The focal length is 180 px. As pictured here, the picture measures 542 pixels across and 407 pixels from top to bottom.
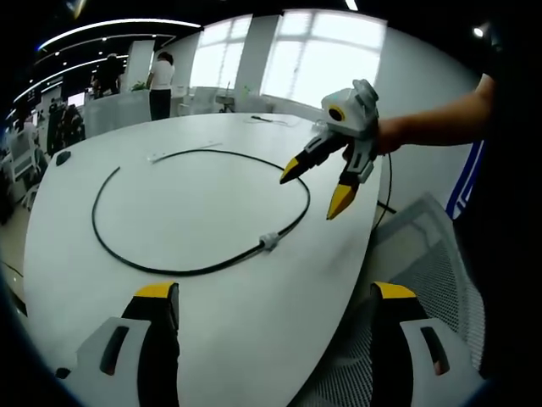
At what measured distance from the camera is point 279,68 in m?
2.34

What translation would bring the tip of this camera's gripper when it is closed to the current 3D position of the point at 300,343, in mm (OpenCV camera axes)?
(27, 102, 46)

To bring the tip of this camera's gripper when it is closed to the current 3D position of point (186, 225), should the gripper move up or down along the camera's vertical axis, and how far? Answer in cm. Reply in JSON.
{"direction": "up", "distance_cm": 2.6}

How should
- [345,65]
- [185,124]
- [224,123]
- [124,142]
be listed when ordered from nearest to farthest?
1. [124,142]
2. [185,124]
3. [224,123]
4. [345,65]

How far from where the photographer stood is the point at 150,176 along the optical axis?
36.3cm

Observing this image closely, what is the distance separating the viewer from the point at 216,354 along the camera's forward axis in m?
0.13

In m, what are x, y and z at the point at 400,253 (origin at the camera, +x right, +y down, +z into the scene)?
(0.245, 0.093, 0.273)

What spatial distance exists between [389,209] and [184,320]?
2.62 meters

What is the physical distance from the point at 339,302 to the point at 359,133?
239mm

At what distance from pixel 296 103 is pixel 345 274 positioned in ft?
9.02

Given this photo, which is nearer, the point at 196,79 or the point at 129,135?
the point at 129,135

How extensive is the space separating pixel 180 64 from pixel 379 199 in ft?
19.76

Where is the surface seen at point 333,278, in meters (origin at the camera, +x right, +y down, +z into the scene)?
(0.093, 0.113, 0.252)

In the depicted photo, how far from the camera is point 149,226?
0.25 m

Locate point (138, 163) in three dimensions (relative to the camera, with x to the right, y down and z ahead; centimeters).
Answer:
(-39.0, -12.2, 39.9)

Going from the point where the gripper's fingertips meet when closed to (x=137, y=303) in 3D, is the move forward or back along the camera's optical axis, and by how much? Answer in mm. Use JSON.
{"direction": "back", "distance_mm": 53}

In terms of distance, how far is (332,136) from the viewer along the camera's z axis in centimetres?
26.0

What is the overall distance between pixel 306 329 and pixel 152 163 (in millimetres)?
529

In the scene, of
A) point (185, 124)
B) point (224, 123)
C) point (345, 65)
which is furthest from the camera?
point (345, 65)

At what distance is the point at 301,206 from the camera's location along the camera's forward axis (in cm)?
39.7

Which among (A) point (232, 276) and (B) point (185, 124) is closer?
(A) point (232, 276)

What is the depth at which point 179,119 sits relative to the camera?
905mm

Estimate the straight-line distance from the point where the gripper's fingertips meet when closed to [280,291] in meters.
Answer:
0.12

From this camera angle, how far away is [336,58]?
1767 millimetres

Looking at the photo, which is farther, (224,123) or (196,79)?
(196,79)

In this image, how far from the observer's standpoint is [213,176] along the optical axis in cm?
42.1

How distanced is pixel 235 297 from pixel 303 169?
213 millimetres
